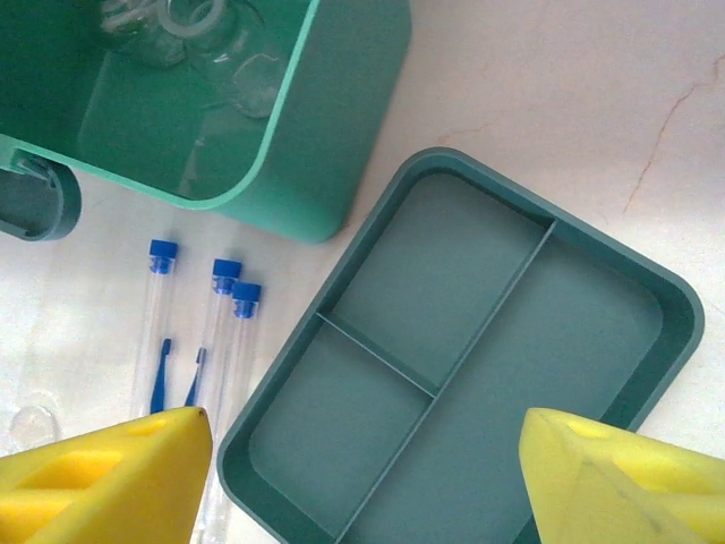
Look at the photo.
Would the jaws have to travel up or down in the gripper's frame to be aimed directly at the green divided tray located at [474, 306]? Down.
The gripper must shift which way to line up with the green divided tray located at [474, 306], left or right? right
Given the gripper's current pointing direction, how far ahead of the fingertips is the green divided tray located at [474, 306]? 135 mm.
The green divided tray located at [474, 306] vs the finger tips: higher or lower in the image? Higher.
